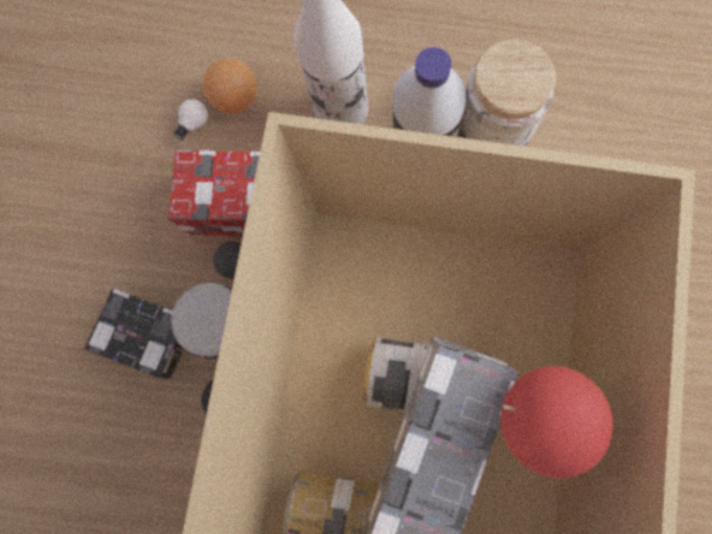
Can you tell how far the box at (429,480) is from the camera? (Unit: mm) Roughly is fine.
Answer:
About 415 mm
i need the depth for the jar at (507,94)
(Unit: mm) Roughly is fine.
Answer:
About 483 mm
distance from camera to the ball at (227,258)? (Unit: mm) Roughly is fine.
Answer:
About 574 mm
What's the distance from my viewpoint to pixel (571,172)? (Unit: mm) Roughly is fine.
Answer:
About 396 mm
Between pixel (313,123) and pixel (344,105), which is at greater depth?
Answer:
Pixel (344,105)
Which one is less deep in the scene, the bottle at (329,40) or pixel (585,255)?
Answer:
The bottle at (329,40)
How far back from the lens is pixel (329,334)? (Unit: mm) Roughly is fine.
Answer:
About 588 mm
